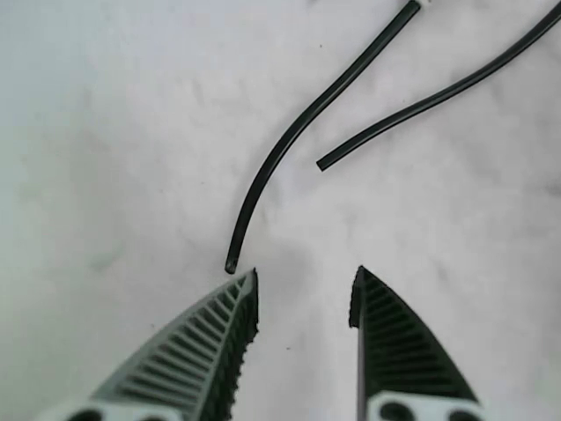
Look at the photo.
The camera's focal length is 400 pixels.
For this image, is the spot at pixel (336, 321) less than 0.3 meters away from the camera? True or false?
true

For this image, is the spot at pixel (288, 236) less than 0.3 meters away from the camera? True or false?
true

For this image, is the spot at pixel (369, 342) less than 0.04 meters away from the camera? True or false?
false

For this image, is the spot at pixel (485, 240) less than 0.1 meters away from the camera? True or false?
false

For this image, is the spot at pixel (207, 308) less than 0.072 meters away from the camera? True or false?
false

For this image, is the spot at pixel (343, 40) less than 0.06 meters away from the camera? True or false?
false

